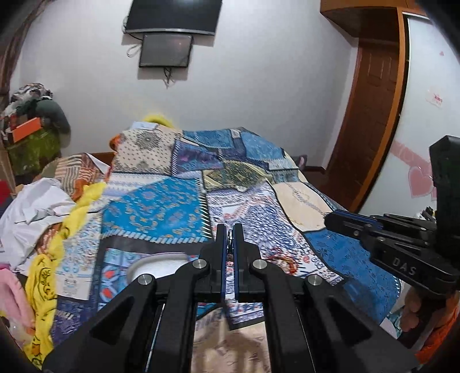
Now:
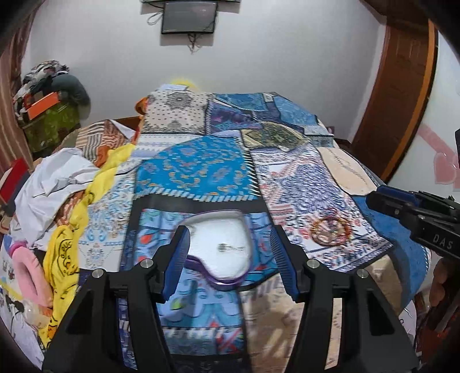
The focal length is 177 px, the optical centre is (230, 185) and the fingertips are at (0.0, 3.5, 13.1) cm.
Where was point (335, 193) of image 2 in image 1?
[284, 231]
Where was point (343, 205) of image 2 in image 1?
[292, 243]
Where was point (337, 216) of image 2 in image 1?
[282, 255]
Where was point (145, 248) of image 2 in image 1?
[109, 281]
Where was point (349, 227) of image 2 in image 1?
[296, 264]
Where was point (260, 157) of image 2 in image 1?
[215, 199]
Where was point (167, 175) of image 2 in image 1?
[128, 218]
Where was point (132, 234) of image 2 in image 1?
[98, 269]
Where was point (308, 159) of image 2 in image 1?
[260, 199]
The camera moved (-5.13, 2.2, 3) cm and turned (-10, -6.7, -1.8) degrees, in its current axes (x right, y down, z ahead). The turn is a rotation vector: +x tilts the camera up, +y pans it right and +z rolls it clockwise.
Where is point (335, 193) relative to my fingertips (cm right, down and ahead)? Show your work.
In image 1: (284, 231)
Lens distortion: too large to triangulate
Estimated depth ≈ 27.1 cm
Right of the camera ≈ 18.3 cm
Down from the camera ≈ 1.4 cm
From the fingertips = (right, down, depth) - fingertips = (18.3, 1.4, 27.1) - (0.0, 3.5, 13.1) = (18.3, -2.1, 14.0) cm
Is that point where the fingertips would close? no
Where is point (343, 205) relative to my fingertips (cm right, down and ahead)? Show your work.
In image 1: (292, 243)
Lens distortion: too large to triangulate
Estimated depth ≈ 24.8 cm
Right of the camera ≈ 18.6 cm
Down from the camera ≈ 3.3 cm
From the fingertips = (right, down, depth) - fingertips = (18.6, 3.3, 24.8) - (0.0, 3.5, 13.1) = (18.6, -0.2, 11.7) cm
Is that point where the fingertips would close? no
